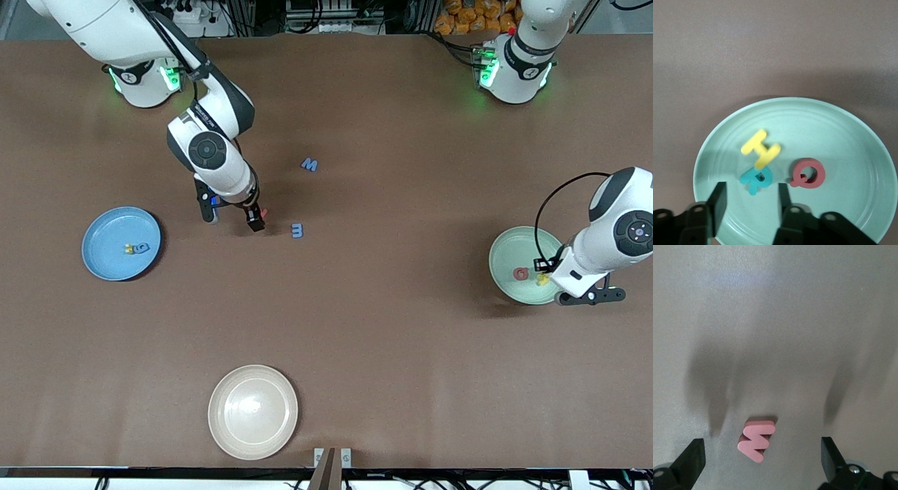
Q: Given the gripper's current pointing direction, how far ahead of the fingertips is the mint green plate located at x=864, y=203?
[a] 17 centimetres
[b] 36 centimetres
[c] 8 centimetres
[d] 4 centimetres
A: d
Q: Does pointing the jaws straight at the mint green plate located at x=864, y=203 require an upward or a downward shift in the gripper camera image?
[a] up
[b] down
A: b
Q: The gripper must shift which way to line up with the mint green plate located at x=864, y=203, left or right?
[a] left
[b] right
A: b
